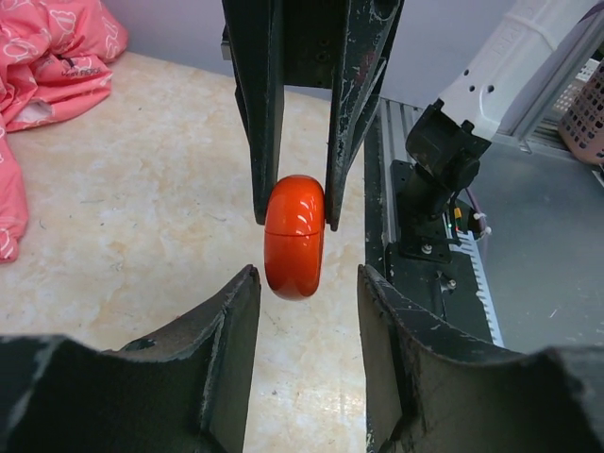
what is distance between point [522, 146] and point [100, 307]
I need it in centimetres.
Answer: 78.1cm
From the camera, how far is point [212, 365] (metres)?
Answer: 0.077m
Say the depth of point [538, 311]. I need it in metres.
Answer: 0.453m
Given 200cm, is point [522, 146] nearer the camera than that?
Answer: yes
